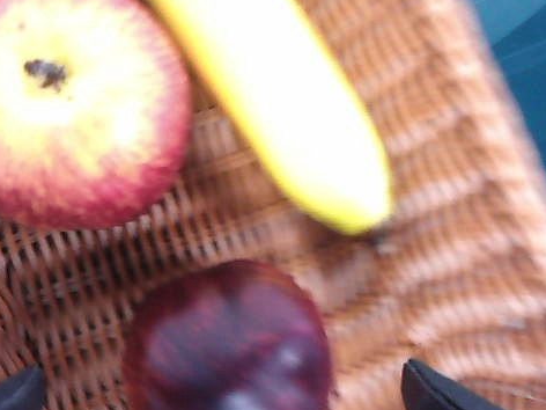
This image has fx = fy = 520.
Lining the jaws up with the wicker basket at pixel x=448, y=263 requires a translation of 7.1 cm to the right and 0.7 cm up.
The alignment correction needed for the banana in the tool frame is 1.2 cm to the right and 6.1 cm up.
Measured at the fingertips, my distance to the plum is 0.3 cm.
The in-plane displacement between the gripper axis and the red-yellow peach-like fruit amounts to 4.0 cm to the left and 6.1 cm up.
